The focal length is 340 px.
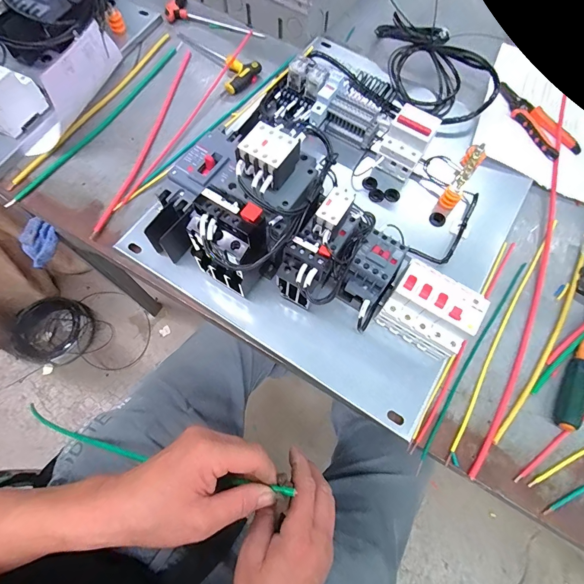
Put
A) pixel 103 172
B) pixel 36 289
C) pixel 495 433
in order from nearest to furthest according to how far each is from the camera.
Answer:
1. pixel 495 433
2. pixel 103 172
3. pixel 36 289

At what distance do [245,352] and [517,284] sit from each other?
40.9 cm

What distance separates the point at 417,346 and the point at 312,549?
0.231m

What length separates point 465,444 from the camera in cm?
38.5

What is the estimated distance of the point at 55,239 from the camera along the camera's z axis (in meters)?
0.559

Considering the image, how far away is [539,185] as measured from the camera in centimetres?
50.8

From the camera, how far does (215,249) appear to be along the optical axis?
0.336 metres

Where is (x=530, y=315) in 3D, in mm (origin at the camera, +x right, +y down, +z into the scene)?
(304, 31, 440)

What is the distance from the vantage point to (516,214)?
49.3 cm

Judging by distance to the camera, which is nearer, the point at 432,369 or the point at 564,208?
the point at 432,369

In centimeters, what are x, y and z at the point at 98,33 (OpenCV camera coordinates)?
(-29.2, -39.0, 52.0)

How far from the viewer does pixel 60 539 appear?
25.9cm

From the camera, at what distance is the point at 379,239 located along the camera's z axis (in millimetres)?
373

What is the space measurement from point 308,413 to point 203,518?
753mm

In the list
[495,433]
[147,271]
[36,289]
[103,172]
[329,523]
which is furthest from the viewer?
[36,289]

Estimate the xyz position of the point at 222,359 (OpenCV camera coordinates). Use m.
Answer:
(-0.113, 0.110, 0.560)

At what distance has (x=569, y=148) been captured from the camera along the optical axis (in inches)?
20.99

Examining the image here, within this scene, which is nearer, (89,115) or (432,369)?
(432,369)

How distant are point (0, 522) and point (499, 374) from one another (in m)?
0.501

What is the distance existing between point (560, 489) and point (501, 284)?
239 millimetres

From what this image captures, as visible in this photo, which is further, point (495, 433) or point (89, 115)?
point (89, 115)

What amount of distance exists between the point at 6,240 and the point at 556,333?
1124 mm

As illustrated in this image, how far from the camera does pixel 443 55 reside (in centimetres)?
56.1
